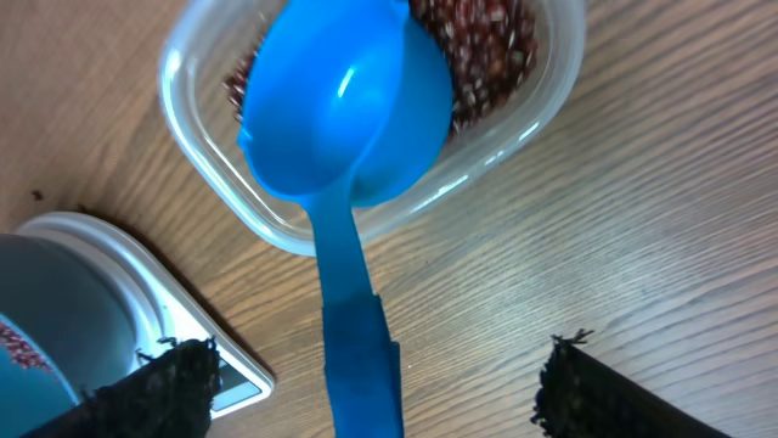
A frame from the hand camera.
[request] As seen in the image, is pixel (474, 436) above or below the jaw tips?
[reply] Below
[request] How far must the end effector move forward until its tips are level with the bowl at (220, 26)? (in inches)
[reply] ~4 in
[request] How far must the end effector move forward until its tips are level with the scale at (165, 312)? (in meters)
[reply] ~0.17 m
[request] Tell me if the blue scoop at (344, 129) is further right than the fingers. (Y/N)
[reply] N
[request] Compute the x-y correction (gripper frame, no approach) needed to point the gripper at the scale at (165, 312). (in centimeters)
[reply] 17 cm to the left; 12 cm down
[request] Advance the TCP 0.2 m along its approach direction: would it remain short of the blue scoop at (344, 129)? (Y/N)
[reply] N
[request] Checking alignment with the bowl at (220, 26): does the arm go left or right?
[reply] Left
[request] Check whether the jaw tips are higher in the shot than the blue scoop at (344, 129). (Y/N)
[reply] N
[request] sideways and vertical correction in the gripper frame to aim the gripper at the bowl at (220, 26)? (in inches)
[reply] 3 in to the left; 3 in up
